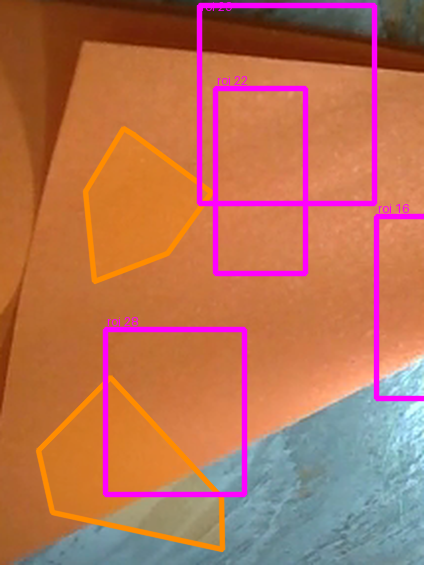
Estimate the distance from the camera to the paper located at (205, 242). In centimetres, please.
around 8.0 cm
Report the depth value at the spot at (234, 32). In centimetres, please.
around 6.3 cm
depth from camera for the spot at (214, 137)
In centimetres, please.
around 7.0 cm
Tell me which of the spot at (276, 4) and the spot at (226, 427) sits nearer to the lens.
the spot at (276, 4)
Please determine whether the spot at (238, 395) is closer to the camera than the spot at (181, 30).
nope
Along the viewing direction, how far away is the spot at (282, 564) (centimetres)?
around 15.9 cm
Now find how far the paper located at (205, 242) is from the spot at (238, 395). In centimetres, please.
around 3.2 cm
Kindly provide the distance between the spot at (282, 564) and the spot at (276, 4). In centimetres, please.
around 12.5 cm
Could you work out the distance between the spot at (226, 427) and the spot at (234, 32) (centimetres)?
around 6.3 cm
